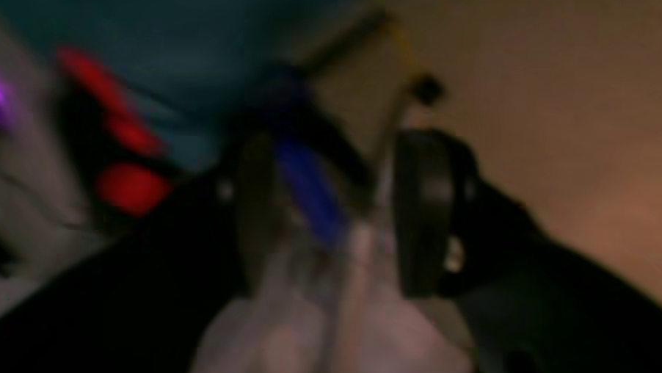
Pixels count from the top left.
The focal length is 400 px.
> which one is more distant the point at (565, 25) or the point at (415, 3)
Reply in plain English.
Between the point at (565, 25) and the point at (415, 3), the more distant from the lens is the point at (415, 3).
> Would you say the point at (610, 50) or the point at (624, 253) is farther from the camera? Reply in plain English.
For the point at (610, 50) versus the point at (624, 253), the deeper object is the point at (624, 253).
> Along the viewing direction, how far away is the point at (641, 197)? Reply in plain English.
The z-distance from the camera to the point at (641, 197) is 820 mm.
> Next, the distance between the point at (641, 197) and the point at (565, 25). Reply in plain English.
The 3D distance between the point at (641, 197) and the point at (565, 25) comes to 406 mm.
